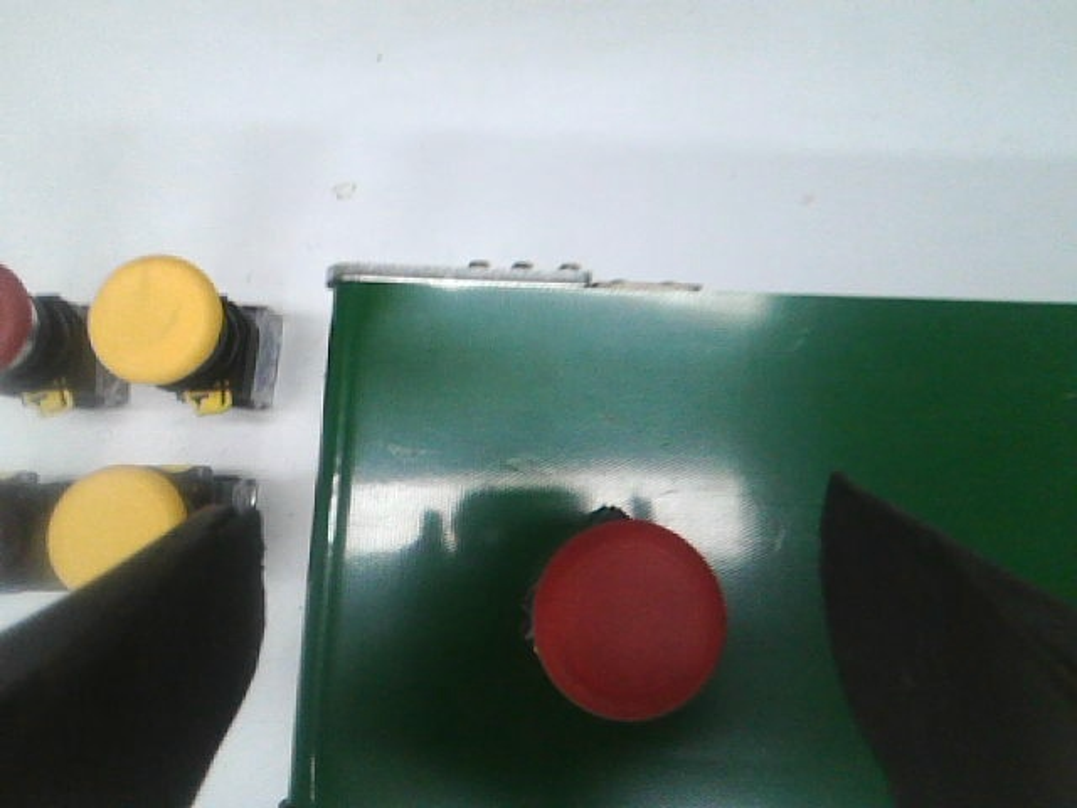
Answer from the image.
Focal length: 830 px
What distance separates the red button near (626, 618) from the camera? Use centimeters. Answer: 14.8
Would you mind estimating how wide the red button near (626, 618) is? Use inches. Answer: 1.4
